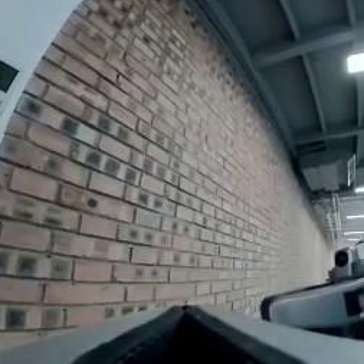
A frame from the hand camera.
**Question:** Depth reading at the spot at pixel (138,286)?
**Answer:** 0.624 m

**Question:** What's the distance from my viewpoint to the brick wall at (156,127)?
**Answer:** 0.808 m

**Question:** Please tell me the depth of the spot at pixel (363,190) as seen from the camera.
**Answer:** 3.188 m

